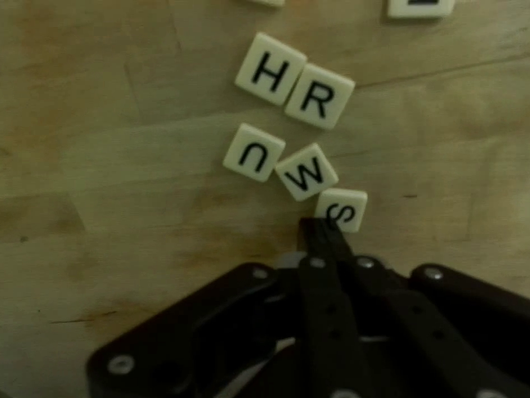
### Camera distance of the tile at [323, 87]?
approx. 14 cm

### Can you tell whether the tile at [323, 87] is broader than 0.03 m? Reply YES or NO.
NO

